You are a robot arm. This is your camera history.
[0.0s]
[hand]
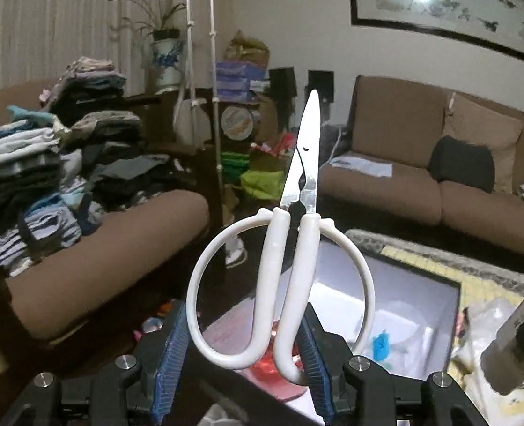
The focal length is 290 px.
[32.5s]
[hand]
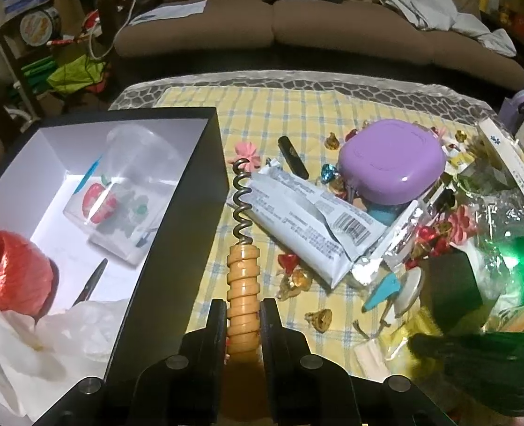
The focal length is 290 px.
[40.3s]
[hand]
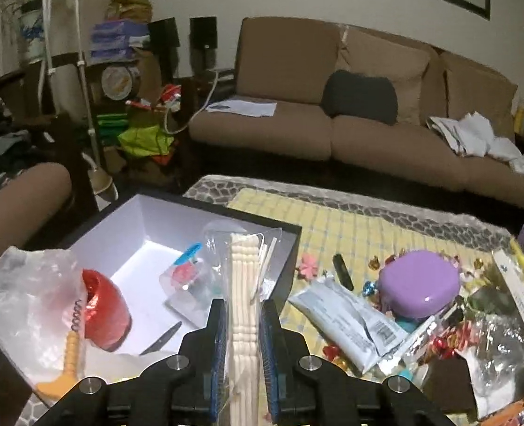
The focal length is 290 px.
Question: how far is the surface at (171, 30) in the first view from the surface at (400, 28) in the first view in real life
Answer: approximately 147 centimetres

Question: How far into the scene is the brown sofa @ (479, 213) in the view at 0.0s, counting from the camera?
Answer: approximately 101 centimetres

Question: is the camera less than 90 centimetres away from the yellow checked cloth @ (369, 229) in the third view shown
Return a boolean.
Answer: true

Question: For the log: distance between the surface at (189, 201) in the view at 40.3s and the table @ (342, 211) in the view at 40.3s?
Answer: approximately 35 centimetres

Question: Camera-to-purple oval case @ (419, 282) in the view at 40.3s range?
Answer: approximately 37 centimetres

